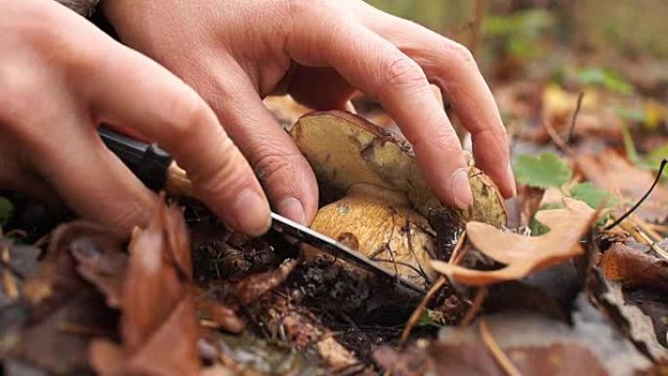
22 cm — is the knife at (177,183) closer than that to the camera?
=> no
Quick check: how far is the twig at (432,291) from the dry brown leaf at (525,247)? Tell me briefly.
=> Looks like 4.0 cm.
Give the depth of the dry brown leaf at (525,247) relative to the camera. Answer in a sentence.
=> Its depth is about 40.4 cm.
How far from the camera would you say the brown mushroom cap at (382,165) is? Tell me briefly.
=> Estimated at 46.2 cm.
